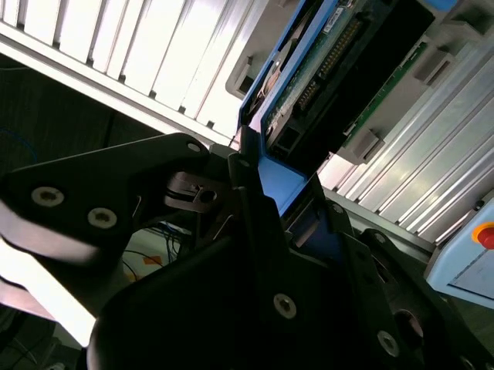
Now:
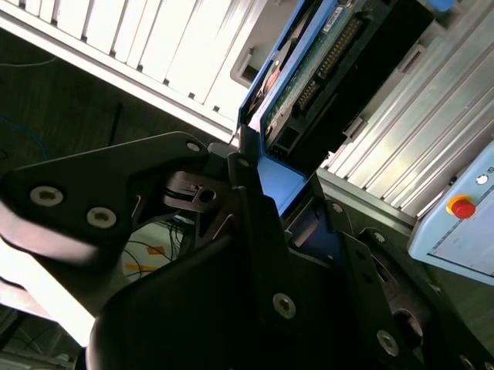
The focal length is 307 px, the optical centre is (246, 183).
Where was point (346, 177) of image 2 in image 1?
[357, 200]
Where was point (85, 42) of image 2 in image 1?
[57, 48]
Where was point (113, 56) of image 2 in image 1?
[90, 65]
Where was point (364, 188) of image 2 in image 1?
[377, 212]
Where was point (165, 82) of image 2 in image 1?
[151, 94]
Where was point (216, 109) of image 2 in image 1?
[210, 124]
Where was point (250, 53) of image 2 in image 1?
[248, 63]
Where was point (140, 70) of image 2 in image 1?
[122, 81]
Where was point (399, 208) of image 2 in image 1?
[416, 233]
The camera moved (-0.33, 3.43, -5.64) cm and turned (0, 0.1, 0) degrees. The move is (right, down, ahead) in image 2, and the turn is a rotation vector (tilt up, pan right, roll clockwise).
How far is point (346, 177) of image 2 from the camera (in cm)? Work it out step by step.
In image 1: (357, 200)
Lens distortion: small
Corrected for the turn = (357, 200) rotated by (0, -0.1, 0) degrees = (356, 200)
Parallax in y = 200 − 177 = 23 px
Pixels from centre = 200 − 183 = 17 px
Depth = (focal length × move down − pixels from centre × move ahead) ÷ parallax = (307 × 3.43 − 17 × (-5.64)) ÷ 23 = (1053.01 − (-95.88)) ÷ 23 = 1148.89 ÷ 23 = 50.0 cm
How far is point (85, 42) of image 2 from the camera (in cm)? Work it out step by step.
In image 1: (57, 48)
Lens distortion: small
Corrected for the turn = (57, 48) rotated by (0, -0.1, 0) degrees = (56, 48)
Parallax in x = 56 − 85 = -29 px
Pixels from centre = 56 − 246 = -190 px
Depth = (focal length × move right − pixels from centre × move ahead) ÷ parallax = (307 × (-0.33) − (-190) × (-5.64)) ÷ (-29) = (-101.31 − 1071.6) ÷ (-29) = -1172.91 ÷ (-29) = 40.4 cm
